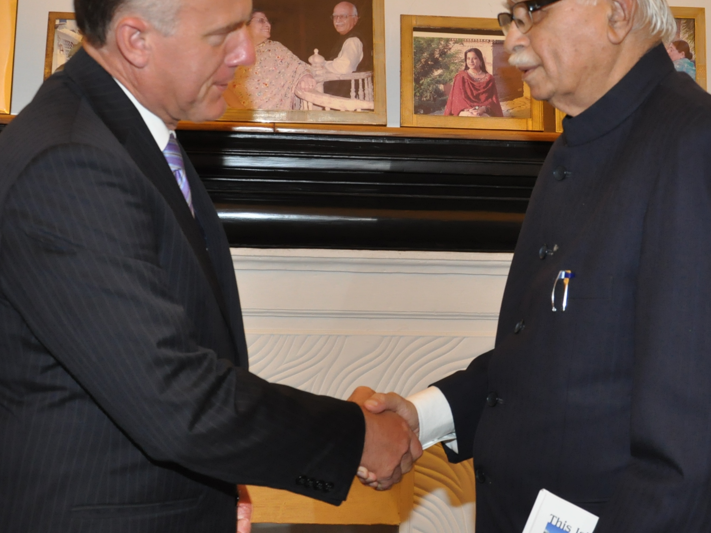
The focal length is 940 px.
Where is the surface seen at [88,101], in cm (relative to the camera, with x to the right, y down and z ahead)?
(-44, -27, 161)

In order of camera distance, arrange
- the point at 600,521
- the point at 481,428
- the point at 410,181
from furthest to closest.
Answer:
the point at 410,181, the point at 481,428, the point at 600,521

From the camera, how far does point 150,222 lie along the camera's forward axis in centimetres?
151

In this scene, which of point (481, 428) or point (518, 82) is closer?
point (481, 428)

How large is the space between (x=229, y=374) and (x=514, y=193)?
1.43 metres

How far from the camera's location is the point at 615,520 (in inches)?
51.6

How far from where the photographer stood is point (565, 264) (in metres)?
1.53

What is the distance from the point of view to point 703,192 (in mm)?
1317

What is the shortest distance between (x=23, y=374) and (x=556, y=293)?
84cm

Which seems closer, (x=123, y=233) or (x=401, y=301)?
(x=123, y=233)

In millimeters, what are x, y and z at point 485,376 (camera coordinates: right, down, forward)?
(289, 244, 2069)

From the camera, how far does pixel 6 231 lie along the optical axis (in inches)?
57.2

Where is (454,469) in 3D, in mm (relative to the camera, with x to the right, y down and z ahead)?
(312, 638, 2953)

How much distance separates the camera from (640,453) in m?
1.32

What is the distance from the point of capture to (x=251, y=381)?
1.62m

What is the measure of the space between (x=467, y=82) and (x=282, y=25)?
570 mm

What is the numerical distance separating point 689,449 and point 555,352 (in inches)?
12.1

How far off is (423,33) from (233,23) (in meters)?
1.22

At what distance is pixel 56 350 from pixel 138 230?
213 millimetres

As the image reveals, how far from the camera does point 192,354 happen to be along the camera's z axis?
1.51 meters

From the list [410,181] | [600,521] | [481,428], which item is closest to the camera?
[600,521]

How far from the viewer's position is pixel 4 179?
146 cm

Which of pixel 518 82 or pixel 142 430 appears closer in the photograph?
pixel 142 430
